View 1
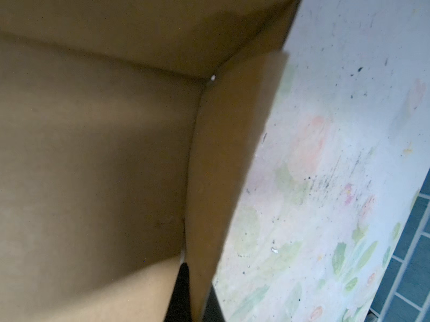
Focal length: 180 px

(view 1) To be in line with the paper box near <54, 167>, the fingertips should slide 5.3 centimeters left.
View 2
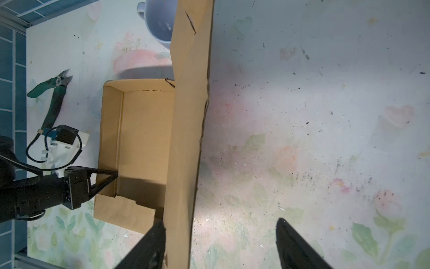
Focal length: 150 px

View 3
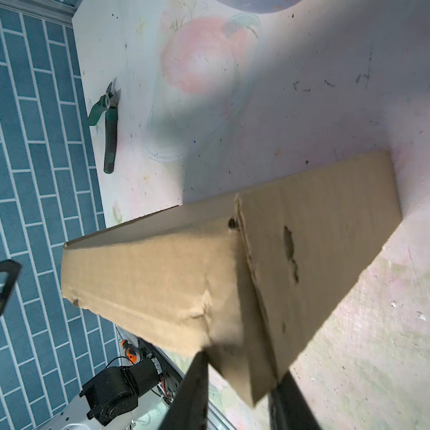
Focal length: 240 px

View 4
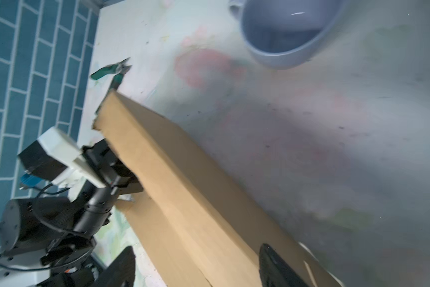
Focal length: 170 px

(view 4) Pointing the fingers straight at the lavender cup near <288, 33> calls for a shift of 14.8 centimeters right and 13.0 centimeters up.
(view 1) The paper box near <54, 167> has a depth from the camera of 7.1 centimeters.
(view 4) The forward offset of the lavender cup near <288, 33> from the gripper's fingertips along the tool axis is 26.0 centimeters.
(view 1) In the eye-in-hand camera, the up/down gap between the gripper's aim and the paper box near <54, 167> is 5.6 centimeters up.
